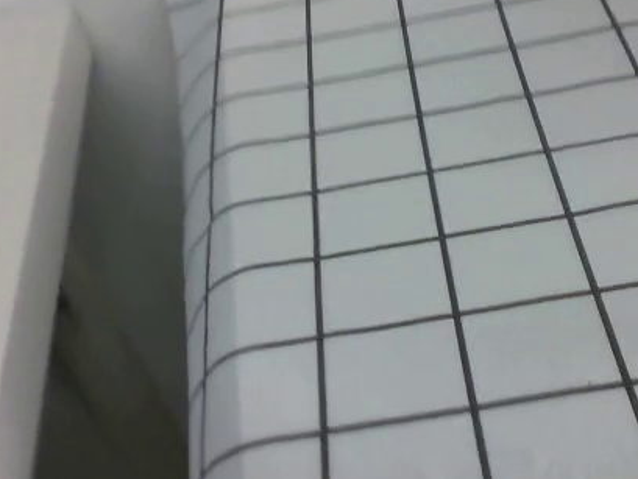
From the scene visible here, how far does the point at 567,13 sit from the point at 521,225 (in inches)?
5.92

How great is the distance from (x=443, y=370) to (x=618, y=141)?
0.436ft

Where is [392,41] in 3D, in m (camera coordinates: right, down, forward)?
(0.037, -0.100, 0.468)

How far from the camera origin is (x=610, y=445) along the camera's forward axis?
0.279 meters

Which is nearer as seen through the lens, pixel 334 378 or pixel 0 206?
pixel 334 378

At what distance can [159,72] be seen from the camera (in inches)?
23.85

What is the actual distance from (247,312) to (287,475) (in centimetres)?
7.5

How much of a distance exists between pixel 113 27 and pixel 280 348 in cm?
32.0

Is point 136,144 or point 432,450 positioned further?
point 136,144

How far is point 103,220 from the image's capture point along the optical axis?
2.216 ft

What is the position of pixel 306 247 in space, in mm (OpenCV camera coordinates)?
(-5, 3, 373)

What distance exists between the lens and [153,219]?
676 millimetres

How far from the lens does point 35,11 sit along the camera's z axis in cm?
57.5

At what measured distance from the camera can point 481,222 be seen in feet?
1.185

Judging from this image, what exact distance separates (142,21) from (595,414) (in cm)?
40.0

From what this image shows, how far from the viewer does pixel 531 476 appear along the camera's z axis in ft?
0.912

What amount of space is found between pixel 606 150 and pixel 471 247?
7.4 centimetres

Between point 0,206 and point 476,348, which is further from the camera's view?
point 0,206

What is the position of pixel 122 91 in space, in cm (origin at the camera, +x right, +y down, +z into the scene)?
(-12.6, -9.6, 61.4)

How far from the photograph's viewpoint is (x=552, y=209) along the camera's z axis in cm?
35.7

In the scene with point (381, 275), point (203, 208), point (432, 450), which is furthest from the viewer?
point (203, 208)

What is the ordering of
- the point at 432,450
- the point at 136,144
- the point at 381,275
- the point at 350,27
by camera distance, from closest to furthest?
the point at 432,450, the point at 381,275, the point at 350,27, the point at 136,144

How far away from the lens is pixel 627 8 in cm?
44.4
